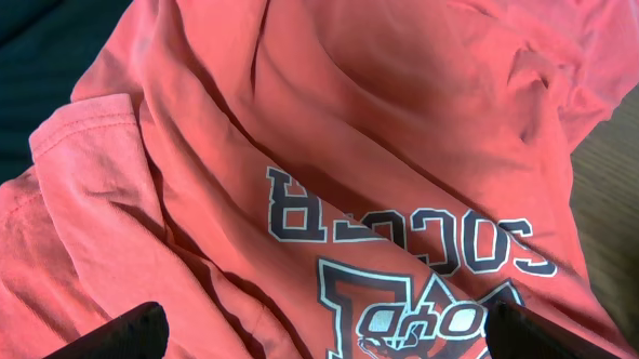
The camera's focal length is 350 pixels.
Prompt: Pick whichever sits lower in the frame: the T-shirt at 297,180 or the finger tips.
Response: the finger tips

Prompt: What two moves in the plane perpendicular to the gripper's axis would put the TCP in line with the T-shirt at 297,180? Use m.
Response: left 0.019; down 0.021

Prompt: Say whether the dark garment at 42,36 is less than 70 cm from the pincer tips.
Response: yes

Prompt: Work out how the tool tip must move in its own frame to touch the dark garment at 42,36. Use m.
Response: left 0.194; up 0.065; forward 0.189

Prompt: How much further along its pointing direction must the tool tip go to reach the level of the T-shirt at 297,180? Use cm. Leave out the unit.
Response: 14.2

